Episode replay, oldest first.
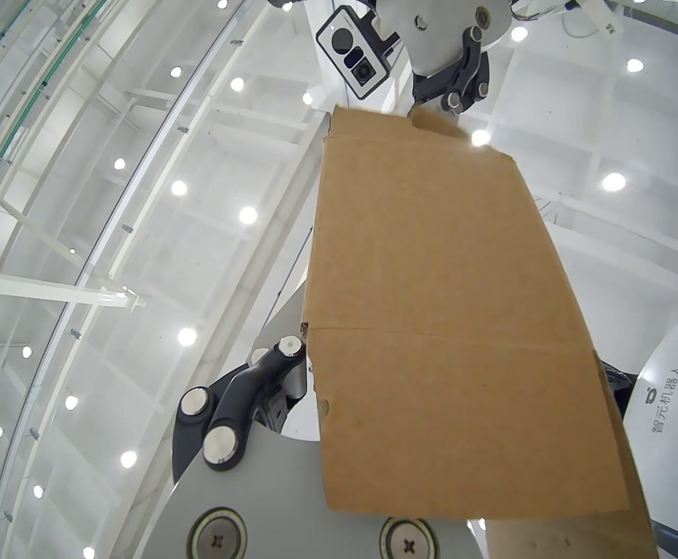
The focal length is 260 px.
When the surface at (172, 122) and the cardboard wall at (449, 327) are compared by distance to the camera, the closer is the cardboard wall at (449, 327).
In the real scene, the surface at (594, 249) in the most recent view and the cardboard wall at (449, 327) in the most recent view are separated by twelve feet, point to point.
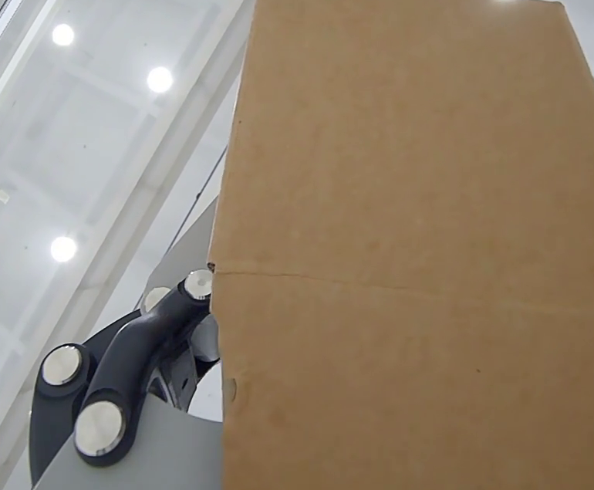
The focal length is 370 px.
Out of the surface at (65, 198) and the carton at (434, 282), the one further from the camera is the surface at (65, 198).
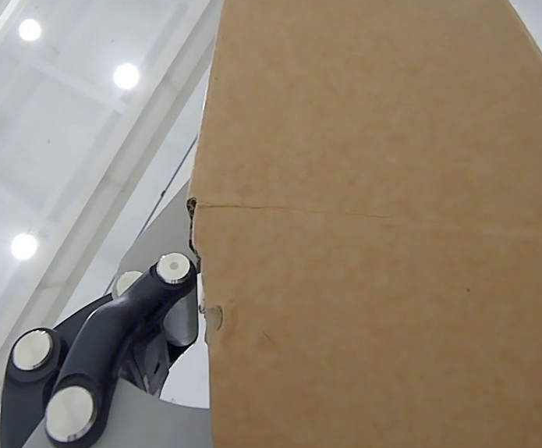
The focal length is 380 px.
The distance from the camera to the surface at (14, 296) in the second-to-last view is eleven feet.
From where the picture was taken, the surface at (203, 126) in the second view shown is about eleven feet away.
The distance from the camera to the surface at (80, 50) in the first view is eight feet.
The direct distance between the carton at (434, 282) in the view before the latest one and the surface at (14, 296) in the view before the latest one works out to fourteen feet.
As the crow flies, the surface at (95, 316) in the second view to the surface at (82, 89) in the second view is seven feet.
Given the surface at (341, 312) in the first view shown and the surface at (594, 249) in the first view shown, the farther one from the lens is the surface at (594, 249) in the first view shown.
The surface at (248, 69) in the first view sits twelve feet from the camera.
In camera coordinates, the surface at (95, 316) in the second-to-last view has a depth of eleven feet.
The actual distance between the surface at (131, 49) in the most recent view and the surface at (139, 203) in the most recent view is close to five feet.
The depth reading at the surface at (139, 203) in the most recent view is eleven feet.
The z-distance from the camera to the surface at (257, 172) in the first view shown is twelve feet.
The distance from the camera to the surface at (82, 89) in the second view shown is ten feet.
